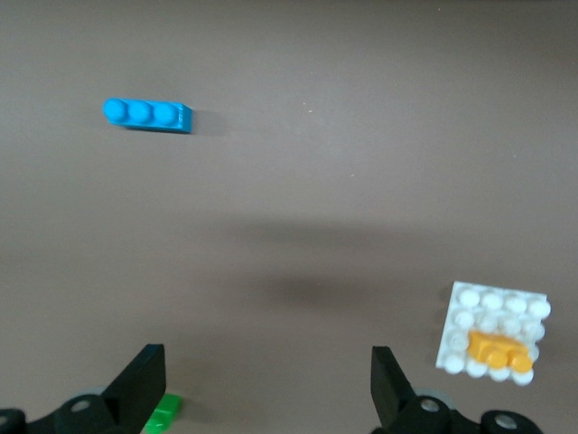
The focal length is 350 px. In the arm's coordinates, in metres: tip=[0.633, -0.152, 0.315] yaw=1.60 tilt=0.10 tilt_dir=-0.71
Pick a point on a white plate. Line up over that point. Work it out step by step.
White plate: at (469, 303)
Where the gripper would land: (300, 227)
Error right in the picture: about 0.225 m
Error up in the picture: about -0.102 m
Picture right, in the arm's axes = (cos(yaw), sin(yaw)) = (cos(1.60), sin(1.60)) = (-0.029, 1.000)
Picture up, in the arm's axes = (-sin(yaw), cos(yaw)) = (-1.000, -0.029)
Move = error right * picture right + error up * picture up = 0.225 * (-0.029, 1.000) + (-0.102) * (-1.000, -0.029) = (0.095, 0.228) m
Goal = tip + move = (0.633, -0.152) + (0.095, 0.228) = (0.728, 0.076) m
Distance to move = sqrt(0.095^2 + 0.228^2) = 0.247 m
Lined up already (within 0.02 m)? 0.247 >= 0.02, so no
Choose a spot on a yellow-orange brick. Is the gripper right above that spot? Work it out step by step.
Yellow-orange brick: at (498, 352)
Where the gripper would land: (300, 227)
Error right in the picture: about 0.250 m
Error up in the picture: about -0.152 m
Picture right, in the arm's axes = (cos(yaw), sin(yaw)) = (cos(1.60), sin(1.60)) = (-0.029, 1.000)
Picture up, in the arm's axes = (-sin(yaw), cos(yaw)) = (-1.000, -0.029)
Move = error right * picture right + error up * picture up = 0.250 * (-0.029, 1.000) + (-0.152) * (-1.000, -0.029) = (0.145, 0.254) m
Goal = tip + move = (0.633, -0.152) + (0.145, 0.254) = (0.778, 0.102) m
Distance to move = sqrt(0.145^2 + 0.254^2) = 0.292 m
Lined up (within 0.02 m)? 0.292 >= 0.02, so no
